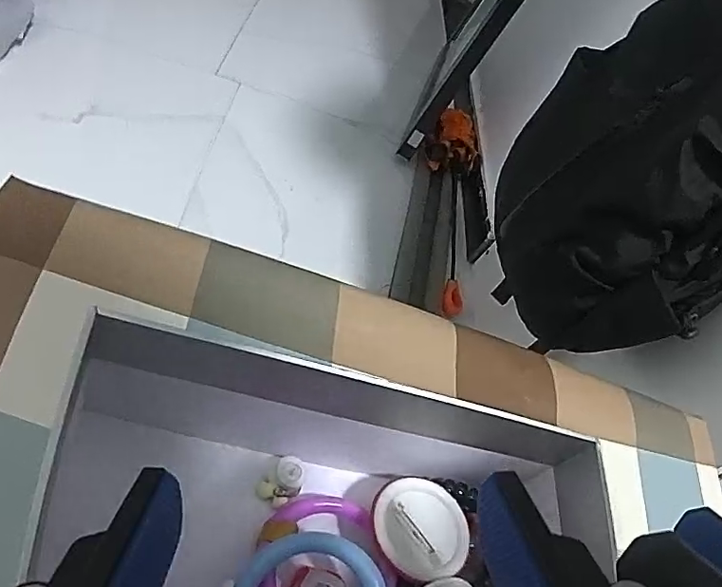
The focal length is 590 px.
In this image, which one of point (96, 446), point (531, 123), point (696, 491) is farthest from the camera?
point (531, 123)

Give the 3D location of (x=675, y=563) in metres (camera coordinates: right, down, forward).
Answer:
(0.071, 0.058, 0.106)

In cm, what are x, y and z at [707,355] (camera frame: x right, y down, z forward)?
(33.2, 5.3, 48.7)

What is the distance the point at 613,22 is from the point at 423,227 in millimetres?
488

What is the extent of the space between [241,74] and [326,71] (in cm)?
21.5

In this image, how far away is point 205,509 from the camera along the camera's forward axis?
184mm

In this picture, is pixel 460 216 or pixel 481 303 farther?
pixel 460 216

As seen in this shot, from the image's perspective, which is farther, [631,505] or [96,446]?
[631,505]

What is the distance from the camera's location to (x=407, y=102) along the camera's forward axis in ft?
4.22

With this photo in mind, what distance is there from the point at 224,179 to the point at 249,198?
51mm

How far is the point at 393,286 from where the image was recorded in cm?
91.2

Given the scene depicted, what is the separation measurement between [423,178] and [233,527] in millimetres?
967

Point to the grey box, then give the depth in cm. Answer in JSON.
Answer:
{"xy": [328, 382], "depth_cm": 17.2}

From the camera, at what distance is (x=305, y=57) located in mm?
1223

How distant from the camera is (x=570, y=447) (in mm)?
205

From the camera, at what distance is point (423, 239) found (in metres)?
0.98

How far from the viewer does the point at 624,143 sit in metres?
0.45

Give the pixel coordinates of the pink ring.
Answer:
(323, 506)

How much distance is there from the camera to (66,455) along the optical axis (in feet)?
0.56
